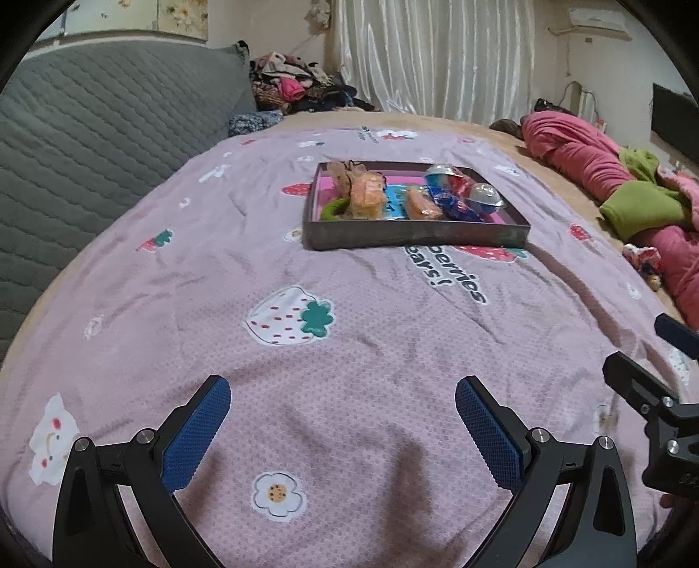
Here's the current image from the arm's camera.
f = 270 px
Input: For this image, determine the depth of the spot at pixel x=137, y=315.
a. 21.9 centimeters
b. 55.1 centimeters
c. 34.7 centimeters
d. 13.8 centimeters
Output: a. 21.9 centimeters
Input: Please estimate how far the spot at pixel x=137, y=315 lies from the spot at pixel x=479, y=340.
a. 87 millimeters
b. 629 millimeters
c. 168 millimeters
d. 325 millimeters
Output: d. 325 millimeters
